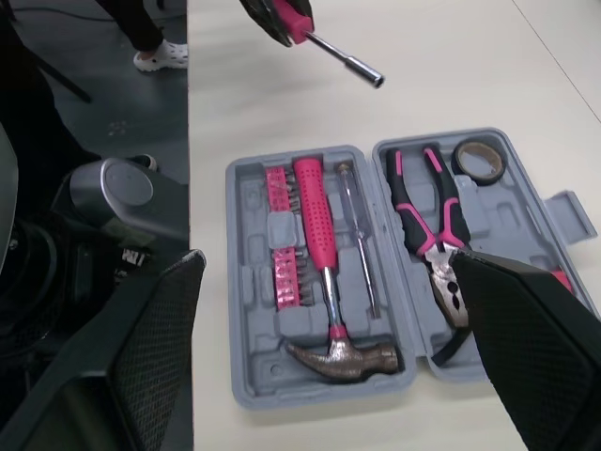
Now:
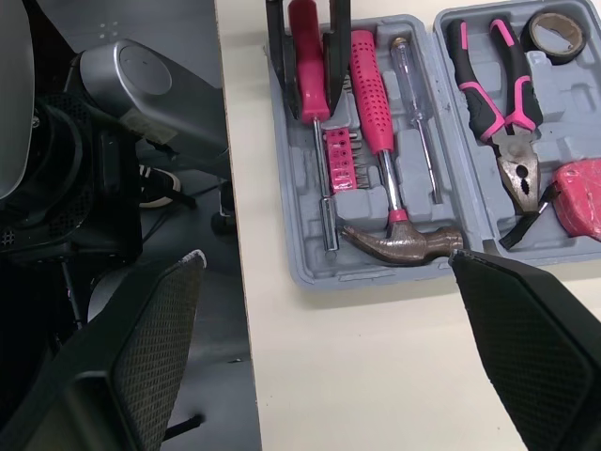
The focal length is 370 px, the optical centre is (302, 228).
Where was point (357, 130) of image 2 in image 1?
[303, 248]
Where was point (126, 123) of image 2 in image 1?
[107, 231]
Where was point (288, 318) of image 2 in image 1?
[231, 435]
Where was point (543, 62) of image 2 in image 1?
[468, 185]
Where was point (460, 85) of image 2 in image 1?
[396, 207]
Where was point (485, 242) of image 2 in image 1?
[418, 359]
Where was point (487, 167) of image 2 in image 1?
[420, 284]
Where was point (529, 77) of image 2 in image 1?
[456, 199]
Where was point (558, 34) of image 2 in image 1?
[482, 159]
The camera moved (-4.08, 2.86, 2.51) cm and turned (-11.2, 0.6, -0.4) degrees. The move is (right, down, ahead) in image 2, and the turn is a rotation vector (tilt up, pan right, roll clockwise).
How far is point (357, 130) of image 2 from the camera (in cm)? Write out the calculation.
Same point in image 1: (303, 248)
Lens distortion: small
Corrected for the turn = (303, 248) rotated by (11.2, -0.6, 0.4) degrees = (299, 175)
Parallax in x = 299 - 357 = -58 px
Pixels from centre = 299 - 302 = -3 px
Depth = (focal length * move right - pixels from centre * move ahead) / parallax = (370 * (-4.08) - (-3) * 2.51) / (-58) = (-1509.6 - (-7.53)) / (-58) = -1502.07 / (-58) = 25.9 cm
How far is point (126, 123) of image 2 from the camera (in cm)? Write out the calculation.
Same point in image 1: (107, 231)
Lens distortion: small
Corrected for the turn = (107, 231) rotated by (11.2, -0.6, 0.4) degrees = (99, 156)
Parallax in y = 156 - 123 = 33 px
Pixels from centre = 156 - 228 = -72 px
Depth = (focal length * move down - pixels from centre * move ahead) / parallax = (370 * 2.86 - (-72) * 2.51) / 33 = (1058.2 - (-180.72)) / 33 = 1238.92 / 33 = 37.5 cm
